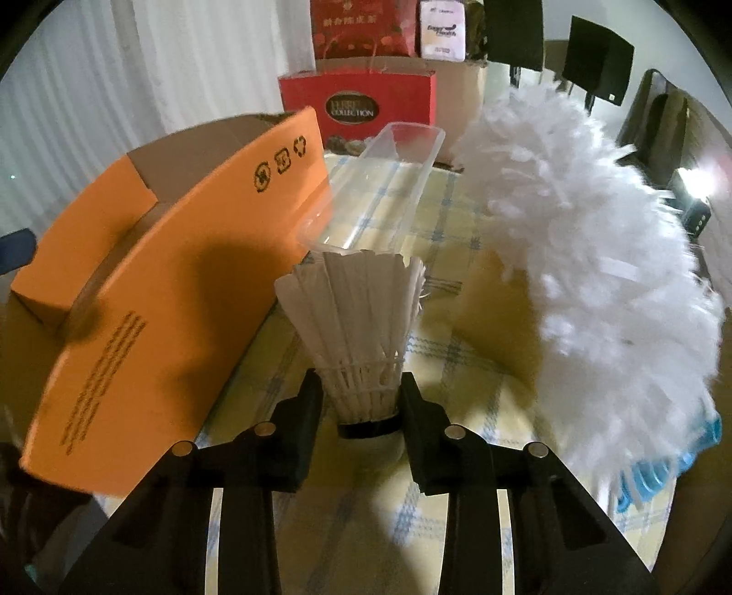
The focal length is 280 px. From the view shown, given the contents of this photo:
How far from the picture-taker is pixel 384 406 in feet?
0.316

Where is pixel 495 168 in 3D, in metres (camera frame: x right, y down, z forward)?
(0.056, -0.055, 0.096)

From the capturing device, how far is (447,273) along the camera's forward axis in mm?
182

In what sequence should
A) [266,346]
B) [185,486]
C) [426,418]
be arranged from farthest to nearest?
1. [266,346]
2. [426,418]
3. [185,486]

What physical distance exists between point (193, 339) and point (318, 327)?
6.4 cm

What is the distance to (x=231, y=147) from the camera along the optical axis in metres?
0.199

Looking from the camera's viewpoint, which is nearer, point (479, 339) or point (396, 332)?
point (396, 332)

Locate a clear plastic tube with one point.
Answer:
(388, 182)

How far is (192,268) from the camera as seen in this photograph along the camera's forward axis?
103 mm

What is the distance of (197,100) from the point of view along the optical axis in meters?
0.282

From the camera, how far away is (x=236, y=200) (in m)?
0.116

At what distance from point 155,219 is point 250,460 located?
1.104ft

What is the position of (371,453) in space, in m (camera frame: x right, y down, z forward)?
(0.006, 0.071, 0.120)

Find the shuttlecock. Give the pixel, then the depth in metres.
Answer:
(357, 320), 0.095 metres

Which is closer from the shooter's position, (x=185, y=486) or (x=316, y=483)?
(x=185, y=486)

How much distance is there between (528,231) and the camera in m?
0.080

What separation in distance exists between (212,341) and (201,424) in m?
0.051

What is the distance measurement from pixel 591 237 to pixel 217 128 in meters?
0.265

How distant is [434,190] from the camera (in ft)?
0.778
